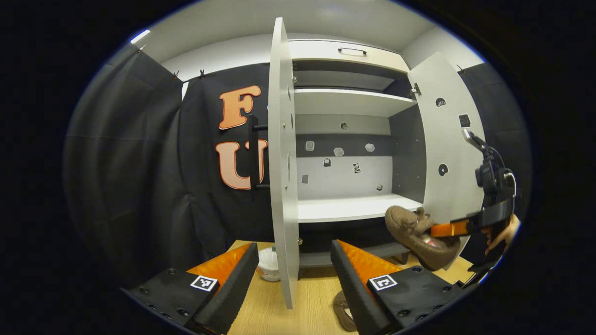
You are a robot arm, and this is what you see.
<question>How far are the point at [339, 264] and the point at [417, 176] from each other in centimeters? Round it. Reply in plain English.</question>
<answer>I'd say 60 cm.</answer>
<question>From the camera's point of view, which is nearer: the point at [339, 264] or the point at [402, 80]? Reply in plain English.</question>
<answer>The point at [339, 264], by the look of it.</answer>
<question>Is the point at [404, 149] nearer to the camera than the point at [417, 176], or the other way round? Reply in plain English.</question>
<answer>The point at [417, 176] is the nearer one.</answer>
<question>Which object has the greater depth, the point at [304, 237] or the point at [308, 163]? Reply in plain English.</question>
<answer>My answer is the point at [308, 163].</answer>
